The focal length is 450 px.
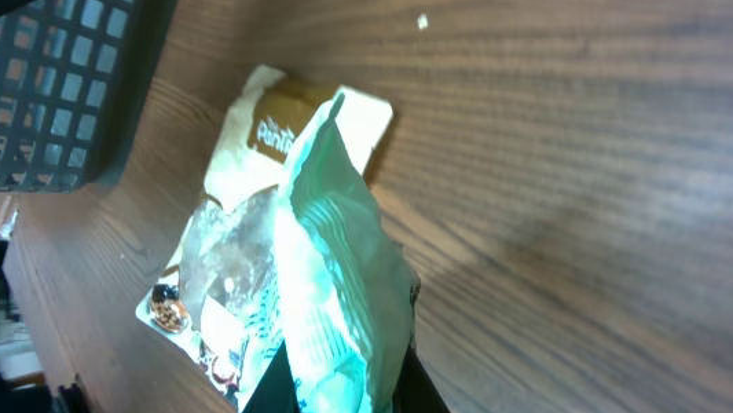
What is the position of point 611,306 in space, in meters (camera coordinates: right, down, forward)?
(0.102, 0.042, 0.187)

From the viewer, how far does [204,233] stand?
329 mm

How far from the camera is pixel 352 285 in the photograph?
7.7cm

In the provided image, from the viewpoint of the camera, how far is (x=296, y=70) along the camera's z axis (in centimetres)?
33.1

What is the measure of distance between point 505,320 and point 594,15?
0.485 feet

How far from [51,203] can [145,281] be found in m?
0.337

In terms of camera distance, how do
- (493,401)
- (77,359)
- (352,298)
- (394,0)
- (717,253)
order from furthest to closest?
(77,359), (394,0), (493,401), (717,253), (352,298)

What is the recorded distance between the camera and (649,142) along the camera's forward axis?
0.184 meters

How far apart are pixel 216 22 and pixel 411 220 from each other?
11.59 inches

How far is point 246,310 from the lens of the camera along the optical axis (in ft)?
0.954

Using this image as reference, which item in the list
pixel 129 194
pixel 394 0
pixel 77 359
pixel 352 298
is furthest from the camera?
pixel 77 359

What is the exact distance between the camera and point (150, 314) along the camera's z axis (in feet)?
1.168

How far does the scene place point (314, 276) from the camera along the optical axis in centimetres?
7.6

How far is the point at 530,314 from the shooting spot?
20.7 centimetres

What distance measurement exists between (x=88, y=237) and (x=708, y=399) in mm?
612

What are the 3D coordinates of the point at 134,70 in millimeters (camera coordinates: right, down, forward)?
(-246, -143, 463)

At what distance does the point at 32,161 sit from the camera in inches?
16.90

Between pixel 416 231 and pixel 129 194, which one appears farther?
pixel 129 194

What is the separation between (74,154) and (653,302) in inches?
19.91

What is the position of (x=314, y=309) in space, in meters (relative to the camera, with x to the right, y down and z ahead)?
(-0.009, 0.017, 0.075)

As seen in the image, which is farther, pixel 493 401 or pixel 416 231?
pixel 416 231

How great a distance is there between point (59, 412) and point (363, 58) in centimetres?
51.2

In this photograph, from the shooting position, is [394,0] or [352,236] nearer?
[352,236]
